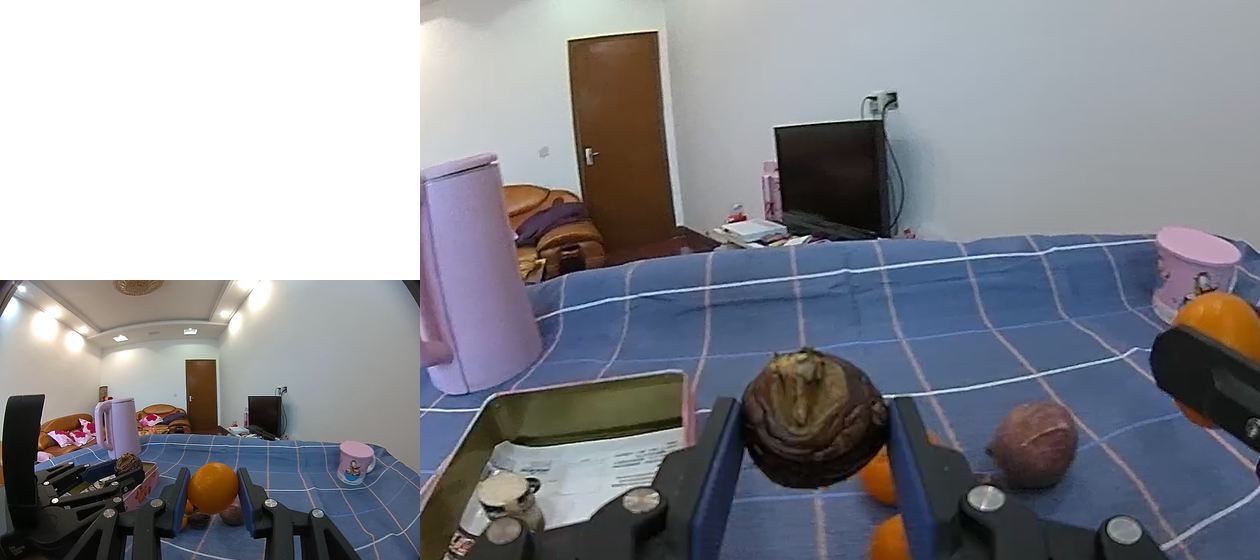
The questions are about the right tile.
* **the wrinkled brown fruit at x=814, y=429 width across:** 3cm
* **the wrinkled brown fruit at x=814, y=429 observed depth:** 11cm
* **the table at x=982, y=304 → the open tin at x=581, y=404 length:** 37cm
